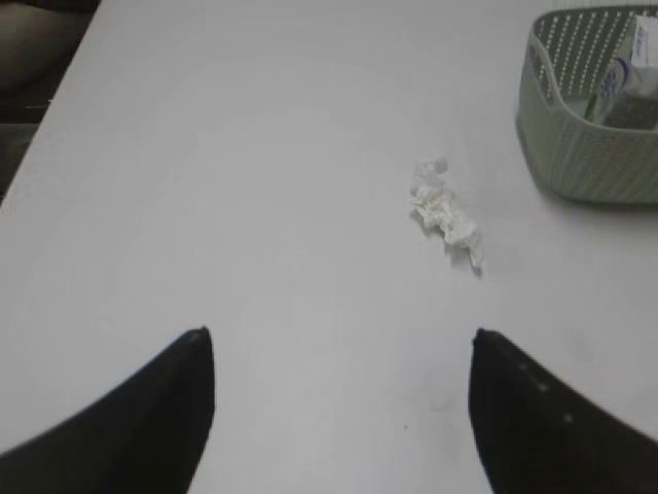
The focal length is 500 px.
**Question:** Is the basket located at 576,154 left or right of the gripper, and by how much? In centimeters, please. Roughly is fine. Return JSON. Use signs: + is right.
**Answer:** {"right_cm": 18}

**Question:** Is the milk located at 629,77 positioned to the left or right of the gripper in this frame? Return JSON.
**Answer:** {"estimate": "right"}

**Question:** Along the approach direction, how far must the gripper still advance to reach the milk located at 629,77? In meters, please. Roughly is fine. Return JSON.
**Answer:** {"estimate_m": 0.29}

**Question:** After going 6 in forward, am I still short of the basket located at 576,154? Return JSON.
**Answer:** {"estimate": true}

